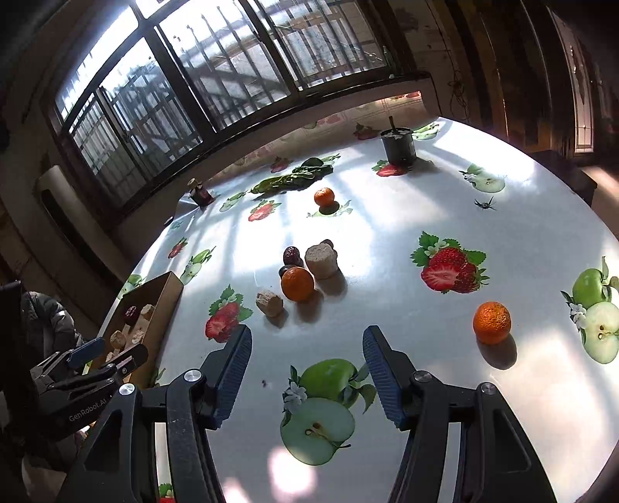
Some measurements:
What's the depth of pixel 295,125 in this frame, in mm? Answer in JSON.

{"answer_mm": 1128}

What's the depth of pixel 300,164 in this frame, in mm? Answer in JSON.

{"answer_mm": 587}

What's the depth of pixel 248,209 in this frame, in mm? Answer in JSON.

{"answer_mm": 502}

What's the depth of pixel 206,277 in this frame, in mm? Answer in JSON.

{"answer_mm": 370}

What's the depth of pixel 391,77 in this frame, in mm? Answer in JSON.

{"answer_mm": 894}

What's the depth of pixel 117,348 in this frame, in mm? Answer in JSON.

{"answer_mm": 325}

